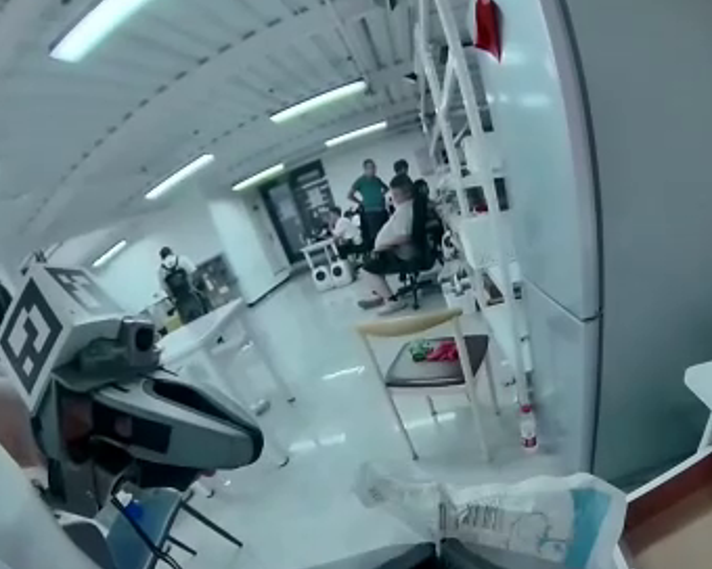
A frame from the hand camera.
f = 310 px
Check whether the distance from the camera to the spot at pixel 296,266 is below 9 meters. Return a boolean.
true

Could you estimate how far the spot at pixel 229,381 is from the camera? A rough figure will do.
Somewhere near 1.6 meters.

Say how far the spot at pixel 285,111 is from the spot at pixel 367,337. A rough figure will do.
Around 4.6 meters, point to point.

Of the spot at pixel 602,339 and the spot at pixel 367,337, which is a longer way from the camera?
My answer is the spot at pixel 367,337.

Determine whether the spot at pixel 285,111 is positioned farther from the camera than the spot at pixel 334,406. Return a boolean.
true

